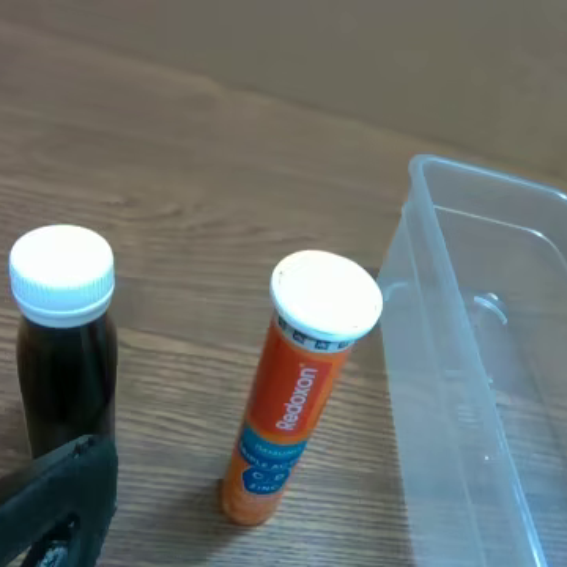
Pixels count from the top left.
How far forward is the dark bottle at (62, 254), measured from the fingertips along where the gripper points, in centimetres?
7.5cm.
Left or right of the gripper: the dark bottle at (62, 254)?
Left.
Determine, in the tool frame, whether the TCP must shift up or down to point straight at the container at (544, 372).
Down.
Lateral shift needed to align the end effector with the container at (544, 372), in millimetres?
Right 133mm.
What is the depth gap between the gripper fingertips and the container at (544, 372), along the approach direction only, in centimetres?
23.1cm.
